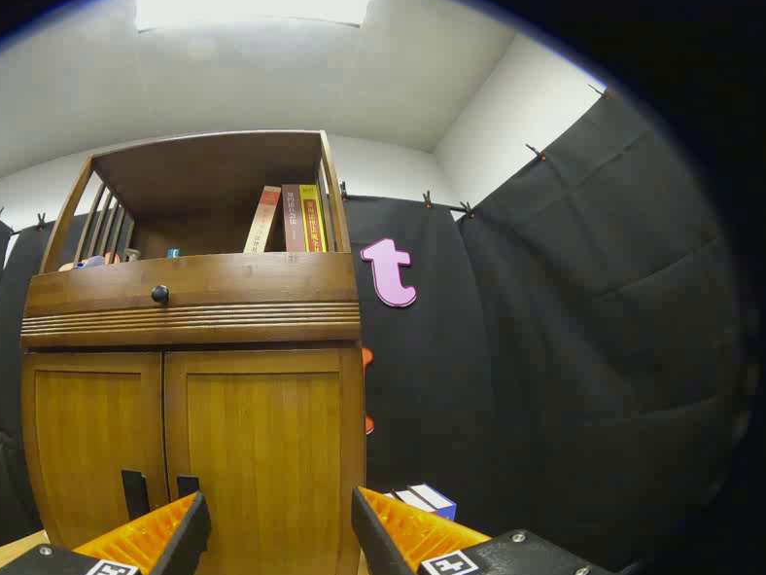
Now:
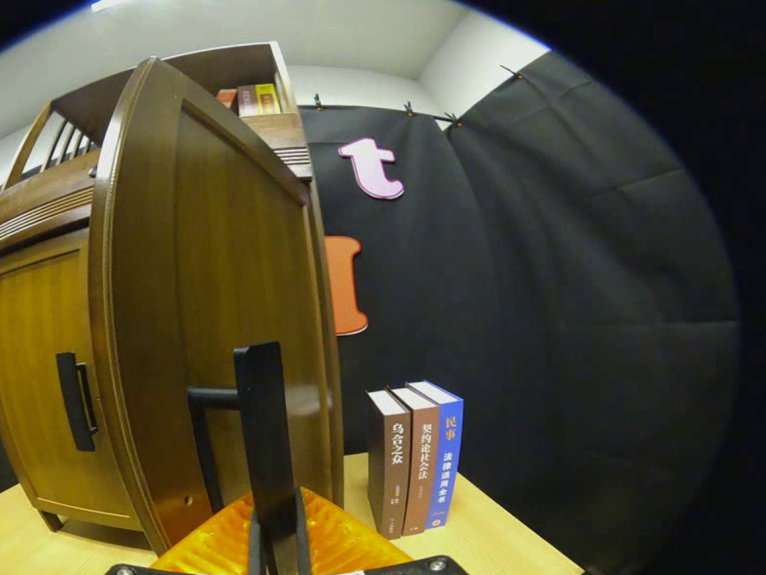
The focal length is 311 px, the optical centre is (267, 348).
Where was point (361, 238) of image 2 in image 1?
[373, 348]
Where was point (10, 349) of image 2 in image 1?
[58, 446]
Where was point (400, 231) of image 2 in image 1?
[410, 339]
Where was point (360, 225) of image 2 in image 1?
[373, 333]
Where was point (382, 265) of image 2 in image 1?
[391, 374]
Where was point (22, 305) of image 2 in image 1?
[75, 409]
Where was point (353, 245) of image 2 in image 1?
[366, 355]
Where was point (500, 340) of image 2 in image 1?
[489, 435]
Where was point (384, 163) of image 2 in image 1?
[401, 267]
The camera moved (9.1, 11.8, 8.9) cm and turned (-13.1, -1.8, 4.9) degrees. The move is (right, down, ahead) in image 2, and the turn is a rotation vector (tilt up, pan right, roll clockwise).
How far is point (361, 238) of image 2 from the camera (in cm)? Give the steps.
Same point in image 1: (373, 348)
Lens distortion: too large to triangulate
Depth ~ 85.7 cm
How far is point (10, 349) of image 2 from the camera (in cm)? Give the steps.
Same point in image 1: (58, 446)
Lens distortion: too large to triangulate
Depth ~ 38.5 cm
